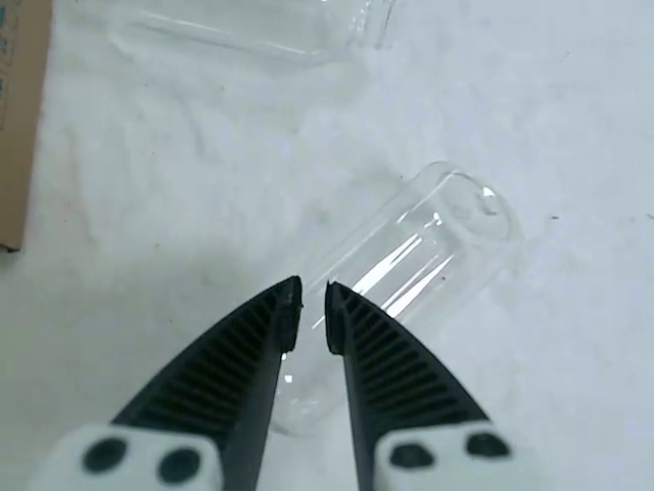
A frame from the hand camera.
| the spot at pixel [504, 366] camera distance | 172 millimetres. |
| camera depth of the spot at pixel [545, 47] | 199 millimetres. |
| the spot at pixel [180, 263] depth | 169 millimetres. |
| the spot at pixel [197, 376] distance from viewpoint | 95 millimetres. |
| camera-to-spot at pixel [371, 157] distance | 183 millimetres. |
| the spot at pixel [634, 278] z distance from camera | 182 millimetres. |
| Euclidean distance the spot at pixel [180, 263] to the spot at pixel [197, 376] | 81 millimetres. |
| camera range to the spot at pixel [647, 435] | 170 millimetres. |
